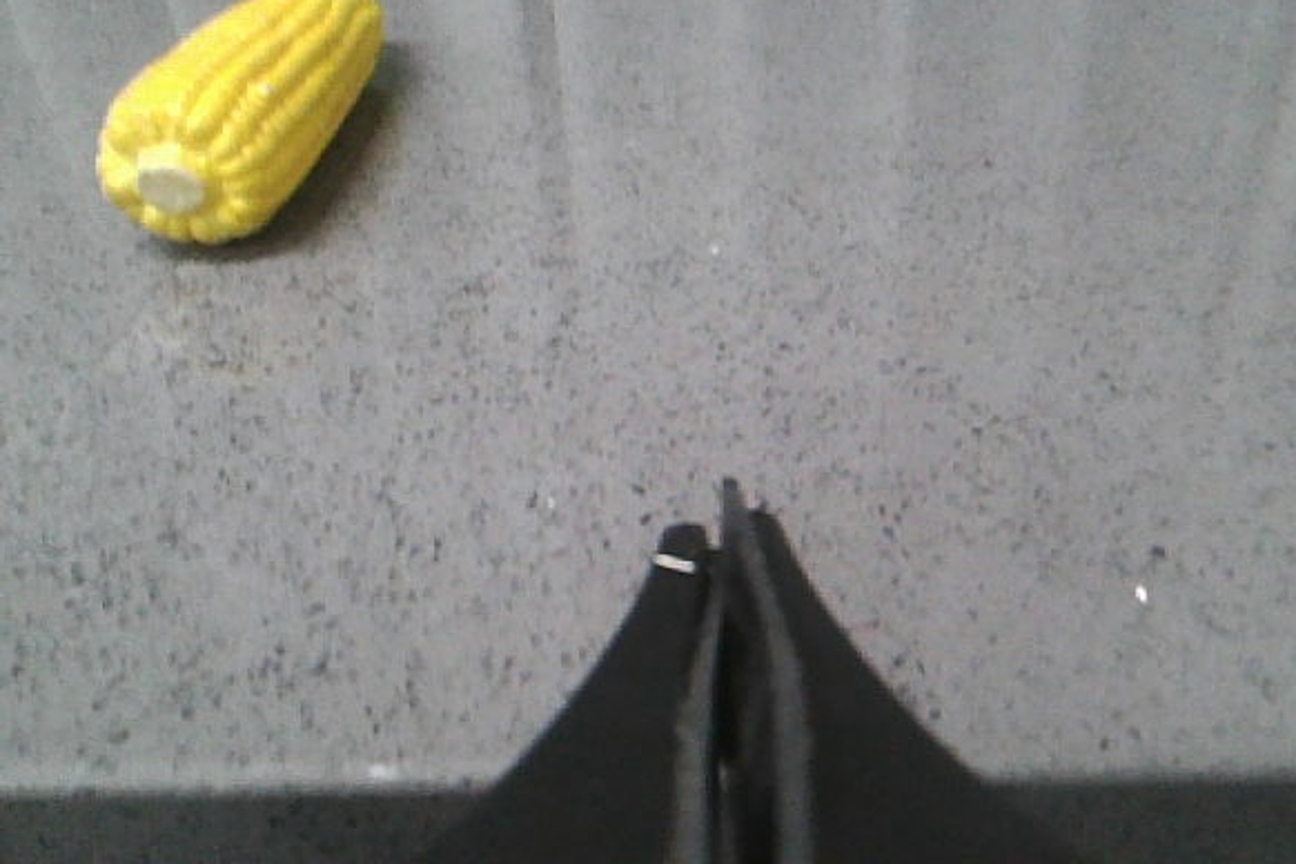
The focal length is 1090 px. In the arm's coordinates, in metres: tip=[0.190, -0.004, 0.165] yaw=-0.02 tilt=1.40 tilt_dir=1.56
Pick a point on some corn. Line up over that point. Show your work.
Corn: at (219, 128)
Spot straight below the gripper: below the image
Error right in the image ≈ -0.133 m
Error up in the image ≈ 0.188 m
Image right, in the arm's axes = (cos(yaw), sin(yaw)) = (cos(-0.02), sin(-0.02)) = (1.000, -0.020)
Image up, in the arm's axes = (-sin(yaw), cos(yaw)) = (0.020, 1.000)
Move = error right · image right + error up · image up = -0.133 · (1.000, -0.020) + 0.188 · (0.020, 1.000) = (-0.129, 0.191) m
Goal = tip + move = (0.190, -0.004) + (-0.129, 0.191) = (0.061, 0.187) m
Distance to move = √((-0.129)² + 0.191²) = 0.230 m
Lined up to begin with (within 0.02 m)? 0.230 ≥ 0.02, so no
